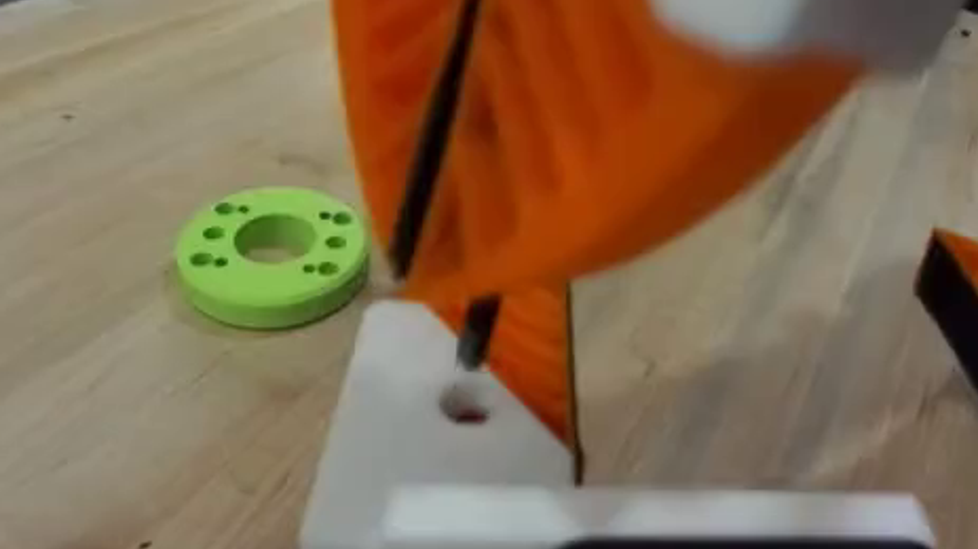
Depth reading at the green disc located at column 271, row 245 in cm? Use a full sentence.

The camera sees the green disc located at column 271, row 245 at a depth of 39.4 cm.

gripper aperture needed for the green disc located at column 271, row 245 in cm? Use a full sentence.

The green disc located at column 271, row 245 has a width of 8.5 cm.

